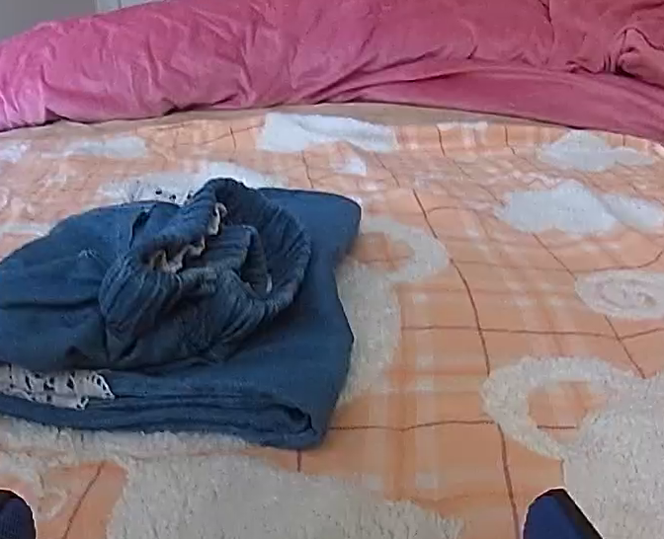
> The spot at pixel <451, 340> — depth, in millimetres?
289 millimetres.
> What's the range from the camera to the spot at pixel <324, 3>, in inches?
35.6 inches.
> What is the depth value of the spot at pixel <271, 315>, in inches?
10.4 inches.
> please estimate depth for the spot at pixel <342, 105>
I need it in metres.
0.884 metres.
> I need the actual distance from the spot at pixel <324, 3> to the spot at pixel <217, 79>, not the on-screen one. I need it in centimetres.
20.9 centimetres.
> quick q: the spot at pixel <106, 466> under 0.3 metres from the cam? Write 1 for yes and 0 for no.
1
